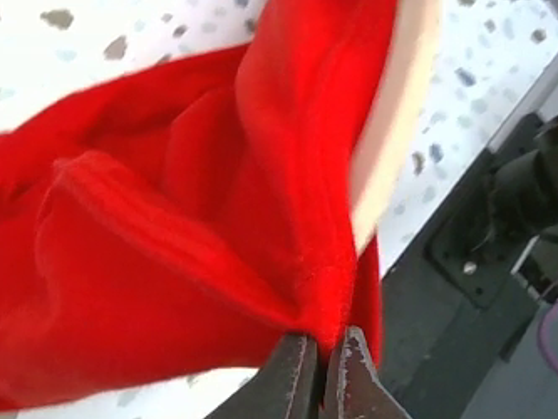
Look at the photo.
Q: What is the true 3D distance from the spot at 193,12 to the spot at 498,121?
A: The distance is about 28.3 centimetres.
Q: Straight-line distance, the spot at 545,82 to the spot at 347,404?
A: Looks like 60.4 centimetres.
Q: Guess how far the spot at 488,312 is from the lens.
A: 50.5 centimetres from the camera.
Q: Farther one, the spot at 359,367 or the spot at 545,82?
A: The spot at 545,82 is further.
